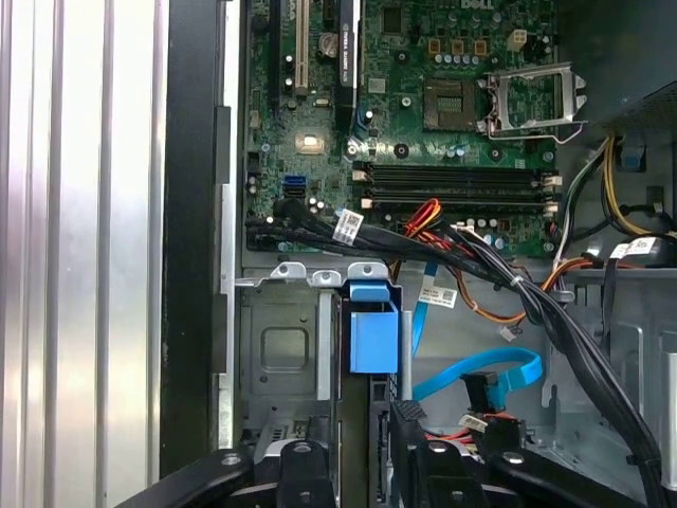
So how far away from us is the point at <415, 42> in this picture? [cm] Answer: 33.0 cm
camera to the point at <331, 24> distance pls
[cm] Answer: 32.5 cm
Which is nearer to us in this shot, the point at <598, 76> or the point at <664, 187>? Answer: The point at <598, 76>
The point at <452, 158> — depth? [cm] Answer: 32.9 cm
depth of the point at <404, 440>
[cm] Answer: 12.5 cm
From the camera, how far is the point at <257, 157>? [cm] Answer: 31.7 cm
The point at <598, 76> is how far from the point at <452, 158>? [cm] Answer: 11.3 cm
